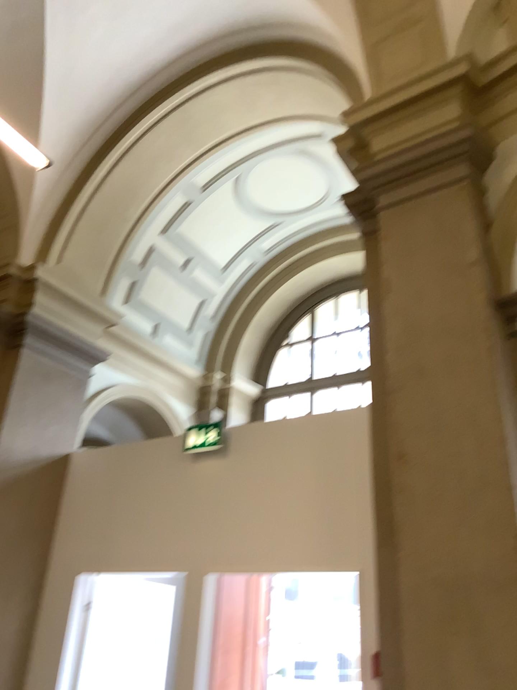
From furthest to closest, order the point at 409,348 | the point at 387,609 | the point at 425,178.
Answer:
the point at 425,178 > the point at 409,348 > the point at 387,609

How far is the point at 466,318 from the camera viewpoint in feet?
9.43

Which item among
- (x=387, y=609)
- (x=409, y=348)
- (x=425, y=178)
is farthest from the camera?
(x=425, y=178)

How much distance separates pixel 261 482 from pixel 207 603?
95 centimetres

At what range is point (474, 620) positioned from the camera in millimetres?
2312

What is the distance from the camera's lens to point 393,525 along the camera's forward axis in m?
2.79

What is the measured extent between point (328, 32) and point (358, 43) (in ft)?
0.87

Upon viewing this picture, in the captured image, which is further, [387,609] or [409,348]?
[409,348]

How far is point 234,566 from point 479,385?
2.38 m

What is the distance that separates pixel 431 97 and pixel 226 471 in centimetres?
304

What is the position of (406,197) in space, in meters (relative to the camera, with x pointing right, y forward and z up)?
(0.87, 3.40, 0.87)

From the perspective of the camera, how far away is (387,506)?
2883mm

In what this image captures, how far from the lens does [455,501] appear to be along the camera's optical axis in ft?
8.34

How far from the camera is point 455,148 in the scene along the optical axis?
3311 millimetres

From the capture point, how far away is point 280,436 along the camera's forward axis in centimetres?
440

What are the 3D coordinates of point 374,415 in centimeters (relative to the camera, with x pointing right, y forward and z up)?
(64, 318, -40)

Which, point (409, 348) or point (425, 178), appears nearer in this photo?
point (409, 348)

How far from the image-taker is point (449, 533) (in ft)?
8.20

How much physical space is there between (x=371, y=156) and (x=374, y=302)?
0.95 metres

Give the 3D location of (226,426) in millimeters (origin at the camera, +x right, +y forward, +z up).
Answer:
(-277, 4746, -684)

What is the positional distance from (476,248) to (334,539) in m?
2.09

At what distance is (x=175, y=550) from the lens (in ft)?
14.8
